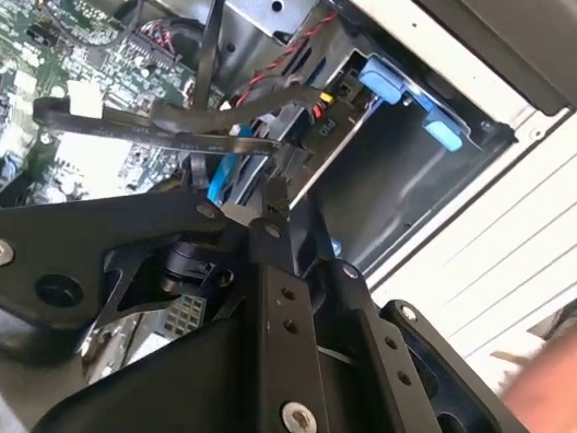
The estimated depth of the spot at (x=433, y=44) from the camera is 0.142 m.
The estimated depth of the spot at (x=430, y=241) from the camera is 0.187 m.
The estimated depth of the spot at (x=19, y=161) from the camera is 0.327 m.
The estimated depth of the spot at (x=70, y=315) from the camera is 0.064 m.
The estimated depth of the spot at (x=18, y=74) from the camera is 0.293 m.
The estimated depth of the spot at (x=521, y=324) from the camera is 0.457 m.
